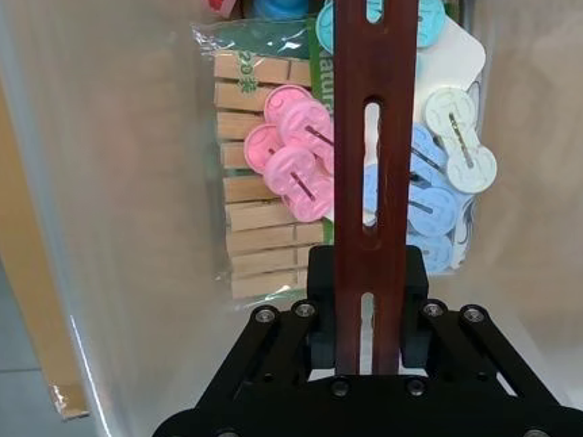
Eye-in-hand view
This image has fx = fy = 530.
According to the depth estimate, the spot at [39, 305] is 348 mm from the camera.
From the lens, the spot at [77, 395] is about 378 mm away.
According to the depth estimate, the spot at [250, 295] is 300 mm from the camera.
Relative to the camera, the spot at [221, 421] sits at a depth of 117 mm.
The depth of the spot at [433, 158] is 259 mm.
